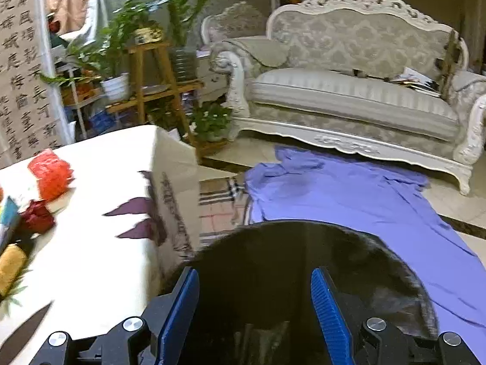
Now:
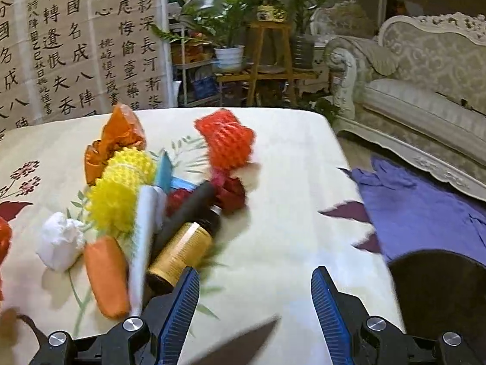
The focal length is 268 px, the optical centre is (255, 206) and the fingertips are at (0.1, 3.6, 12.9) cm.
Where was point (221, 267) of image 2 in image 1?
[29, 272]
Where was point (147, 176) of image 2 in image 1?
out of view
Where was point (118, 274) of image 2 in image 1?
out of view
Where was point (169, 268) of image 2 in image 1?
out of view
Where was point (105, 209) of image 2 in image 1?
out of view
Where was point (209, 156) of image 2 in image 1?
[38, 191]
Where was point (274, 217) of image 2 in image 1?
[70, 226]
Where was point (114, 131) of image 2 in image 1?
out of view
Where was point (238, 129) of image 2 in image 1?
[52, 164]
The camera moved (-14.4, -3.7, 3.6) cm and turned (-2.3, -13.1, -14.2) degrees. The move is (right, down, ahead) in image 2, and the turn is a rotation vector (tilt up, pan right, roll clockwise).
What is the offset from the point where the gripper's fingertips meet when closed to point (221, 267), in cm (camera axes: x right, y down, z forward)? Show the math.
Match in image 1: (29, 272)
Lens distortion: too large to triangulate
Estimated depth ≈ 18.0 cm
Right of the camera ≈ -2.4 cm
Down from the camera ≈ 4.2 cm
Offset = (right, down, depth) - fingertips = (-2.4, 4.2, 18.0) - (0.1, 3.6, 12.9) = (-2.5, 0.6, 5.1) cm
Between the fingers? no
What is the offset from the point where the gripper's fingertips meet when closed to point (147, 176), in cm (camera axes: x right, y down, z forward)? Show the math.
Match in image 1: out of view, so can't triangulate
Estimated depth ≈ 21.5 cm
Right of the camera ≈ -9.3 cm
Down from the camera ≈ -2.6 cm
Offset = (right, down, depth) - fingertips = (-9.3, -2.6, 21.5) - (0.1, 3.6, 12.9) = (-9.4, -6.2, 8.6) cm
Between the fingers? no
